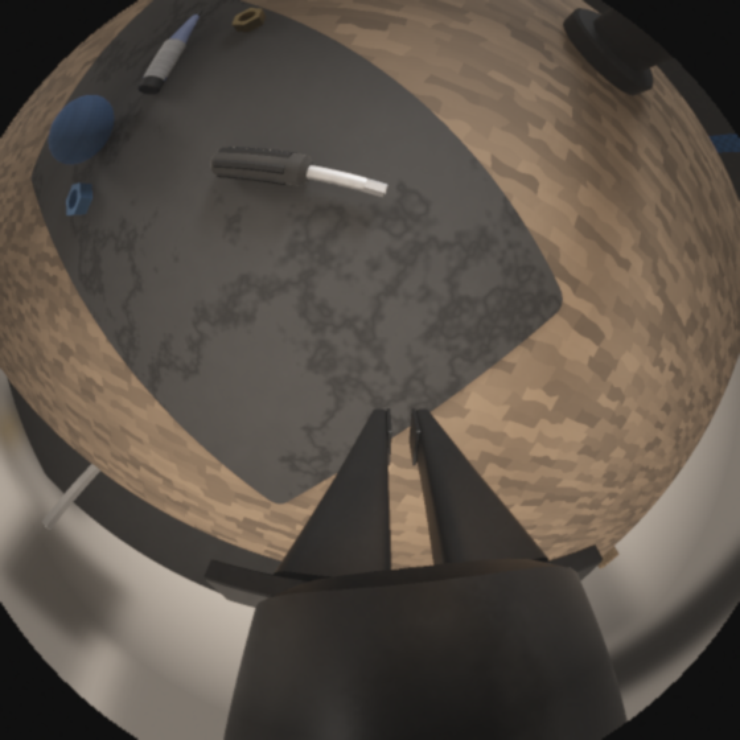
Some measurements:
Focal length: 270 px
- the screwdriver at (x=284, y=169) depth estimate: 97 mm
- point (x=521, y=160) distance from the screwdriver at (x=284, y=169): 128 mm
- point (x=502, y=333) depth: 144 mm
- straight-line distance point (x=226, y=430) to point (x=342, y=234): 151 mm
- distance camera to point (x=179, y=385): 160 mm
